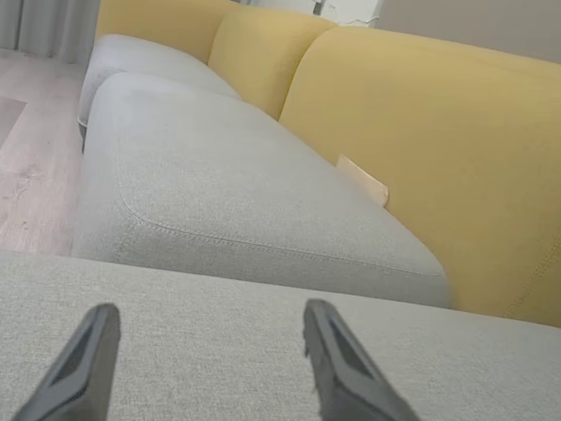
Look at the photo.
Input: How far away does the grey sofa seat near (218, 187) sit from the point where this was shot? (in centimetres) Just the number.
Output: 69.8
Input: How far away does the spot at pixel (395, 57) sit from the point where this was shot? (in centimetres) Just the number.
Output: 120.2
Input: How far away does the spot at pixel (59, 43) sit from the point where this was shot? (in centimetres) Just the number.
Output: 329.2
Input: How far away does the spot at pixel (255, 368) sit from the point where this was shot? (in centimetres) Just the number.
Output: 30.3
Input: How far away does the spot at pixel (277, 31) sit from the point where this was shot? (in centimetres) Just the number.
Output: 184.8
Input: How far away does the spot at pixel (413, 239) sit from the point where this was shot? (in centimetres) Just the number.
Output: 84.7
